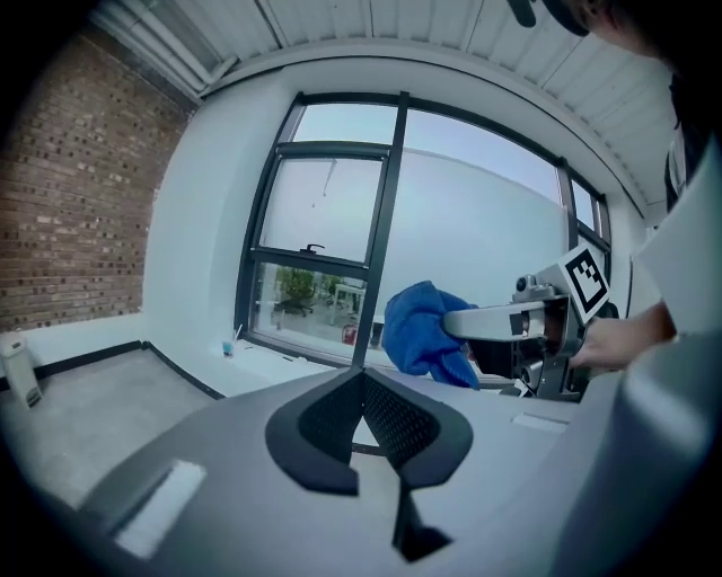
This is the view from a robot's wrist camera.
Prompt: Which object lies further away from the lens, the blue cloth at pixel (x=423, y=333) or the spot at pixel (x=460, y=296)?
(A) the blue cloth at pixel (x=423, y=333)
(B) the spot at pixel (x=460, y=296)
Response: (B) the spot at pixel (x=460, y=296)

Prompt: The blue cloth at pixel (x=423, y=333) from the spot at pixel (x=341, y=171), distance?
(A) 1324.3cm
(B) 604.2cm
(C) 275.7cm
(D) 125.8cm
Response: (D) 125.8cm

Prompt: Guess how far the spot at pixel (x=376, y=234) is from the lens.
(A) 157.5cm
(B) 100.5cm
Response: (B) 100.5cm

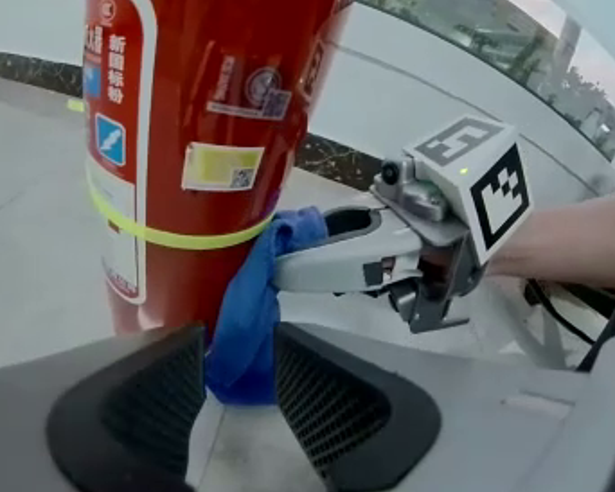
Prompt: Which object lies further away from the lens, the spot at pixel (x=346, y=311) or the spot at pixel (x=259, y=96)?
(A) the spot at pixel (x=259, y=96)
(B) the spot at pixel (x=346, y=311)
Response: (B) the spot at pixel (x=346, y=311)

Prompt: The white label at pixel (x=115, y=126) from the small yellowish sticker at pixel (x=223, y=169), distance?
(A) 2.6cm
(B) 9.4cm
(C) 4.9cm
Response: (C) 4.9cm

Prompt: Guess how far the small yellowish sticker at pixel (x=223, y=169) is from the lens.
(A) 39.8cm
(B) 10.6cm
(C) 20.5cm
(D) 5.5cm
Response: (B) 10.6cm

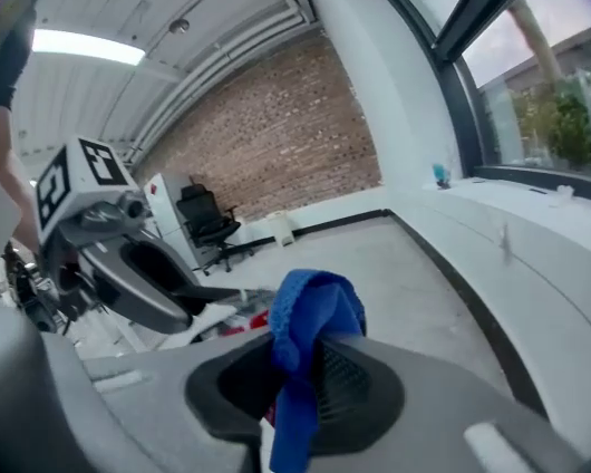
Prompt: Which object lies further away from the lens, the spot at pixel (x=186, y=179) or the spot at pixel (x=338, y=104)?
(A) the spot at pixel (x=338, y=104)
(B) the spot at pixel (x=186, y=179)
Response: (B) the spot at pixel (x=186, y=179)

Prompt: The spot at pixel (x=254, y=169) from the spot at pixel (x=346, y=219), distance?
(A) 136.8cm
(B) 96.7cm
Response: (A) 136.8cm

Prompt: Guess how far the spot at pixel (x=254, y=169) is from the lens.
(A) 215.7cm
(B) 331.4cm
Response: (A) 215.7cm

